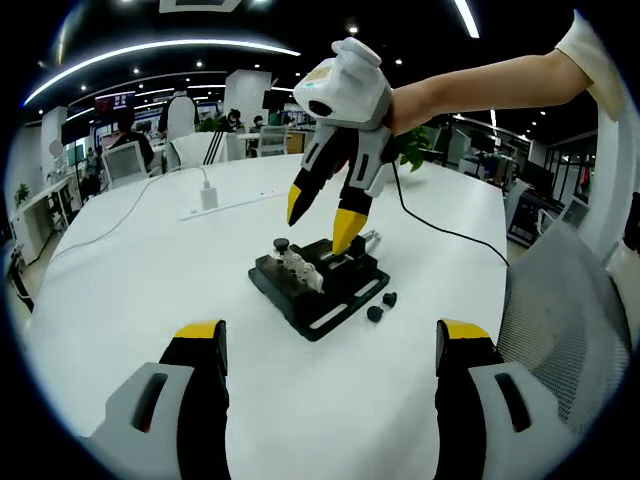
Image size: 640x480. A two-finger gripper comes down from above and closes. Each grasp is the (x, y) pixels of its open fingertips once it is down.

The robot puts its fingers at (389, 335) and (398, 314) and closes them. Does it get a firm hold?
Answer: No

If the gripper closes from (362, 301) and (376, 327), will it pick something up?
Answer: No

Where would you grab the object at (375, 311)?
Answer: [[374, 300], [374, 334]]

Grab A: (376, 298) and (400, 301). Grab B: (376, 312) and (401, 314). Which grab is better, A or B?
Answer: A

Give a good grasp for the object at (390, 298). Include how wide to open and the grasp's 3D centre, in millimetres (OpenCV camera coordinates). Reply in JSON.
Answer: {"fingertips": [[374, 296], [402, 306]], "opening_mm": 39, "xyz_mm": [76, 87, 250]}

